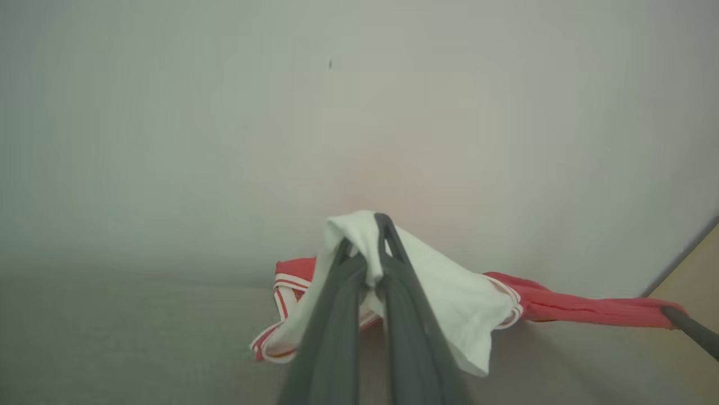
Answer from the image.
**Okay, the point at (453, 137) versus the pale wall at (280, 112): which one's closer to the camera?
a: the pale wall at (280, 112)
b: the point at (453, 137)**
a

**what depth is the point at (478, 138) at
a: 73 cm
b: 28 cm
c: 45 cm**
c

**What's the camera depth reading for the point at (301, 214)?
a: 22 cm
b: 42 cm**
b

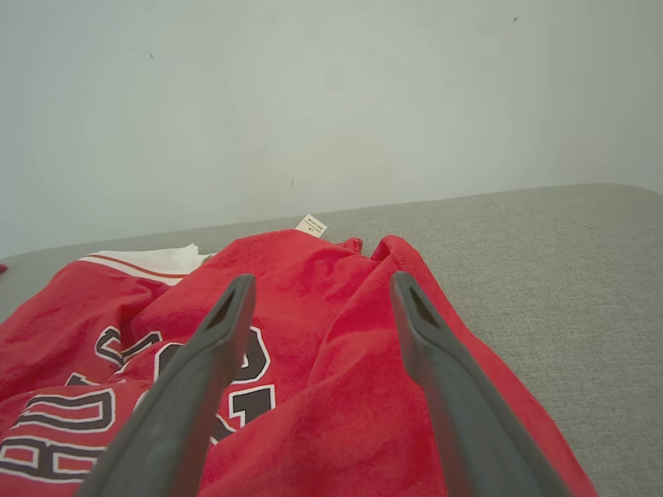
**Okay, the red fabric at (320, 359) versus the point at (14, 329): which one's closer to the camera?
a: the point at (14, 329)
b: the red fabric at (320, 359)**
b

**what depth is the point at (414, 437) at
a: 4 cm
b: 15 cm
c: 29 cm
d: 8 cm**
b

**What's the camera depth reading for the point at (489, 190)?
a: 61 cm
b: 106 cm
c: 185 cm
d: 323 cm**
a

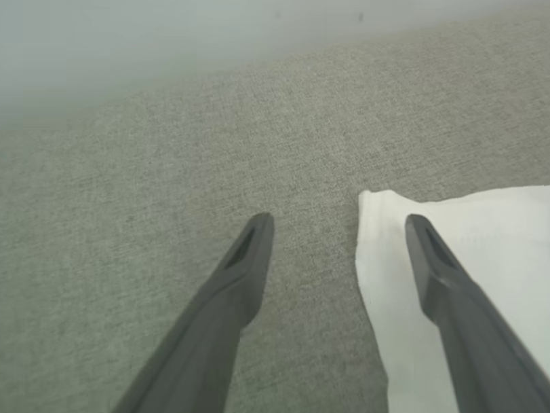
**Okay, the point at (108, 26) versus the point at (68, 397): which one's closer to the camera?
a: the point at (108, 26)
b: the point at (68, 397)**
b

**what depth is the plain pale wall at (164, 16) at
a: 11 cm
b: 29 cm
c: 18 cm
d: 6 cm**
b

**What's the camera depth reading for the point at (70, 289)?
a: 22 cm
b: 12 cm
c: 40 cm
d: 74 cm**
b

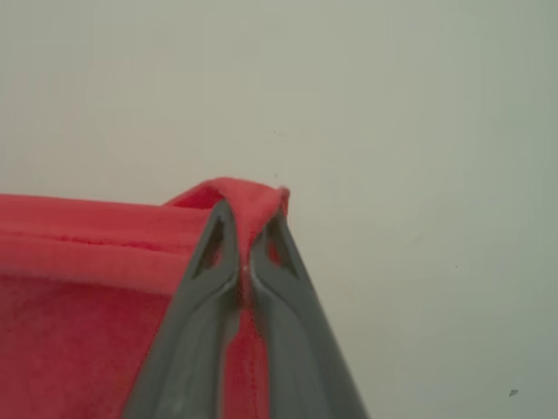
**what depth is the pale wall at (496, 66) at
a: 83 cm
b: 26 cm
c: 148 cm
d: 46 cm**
b

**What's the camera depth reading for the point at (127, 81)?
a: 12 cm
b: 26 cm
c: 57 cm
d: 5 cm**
b

